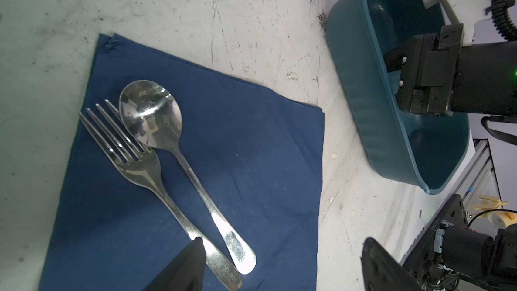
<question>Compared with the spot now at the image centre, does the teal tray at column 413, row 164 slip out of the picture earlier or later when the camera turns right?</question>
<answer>later</answer>
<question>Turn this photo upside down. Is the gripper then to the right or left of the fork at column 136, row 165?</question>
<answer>left</answer>
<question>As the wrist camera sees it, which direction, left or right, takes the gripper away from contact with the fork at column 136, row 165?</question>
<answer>right</answer>
